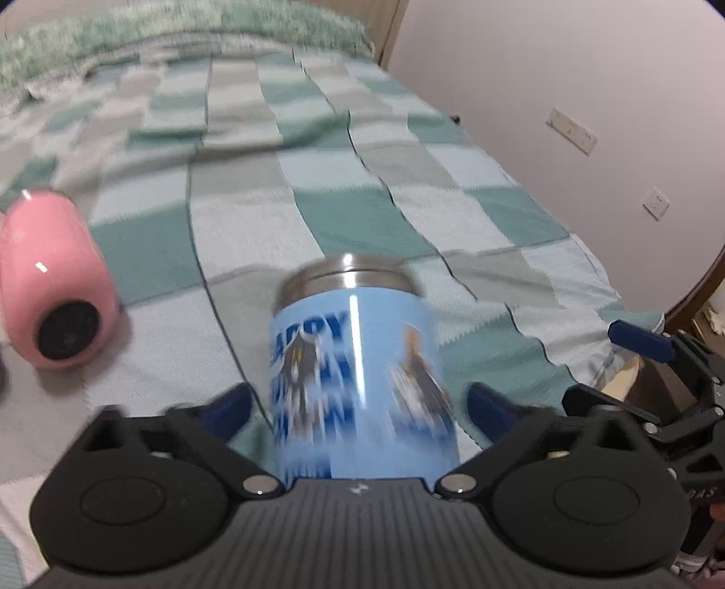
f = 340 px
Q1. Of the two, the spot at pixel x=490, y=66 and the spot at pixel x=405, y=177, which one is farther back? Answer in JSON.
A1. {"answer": "spot at pixel x=490, y=66"}

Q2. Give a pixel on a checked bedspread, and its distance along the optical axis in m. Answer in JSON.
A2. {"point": [345, 213], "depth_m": 0.302}

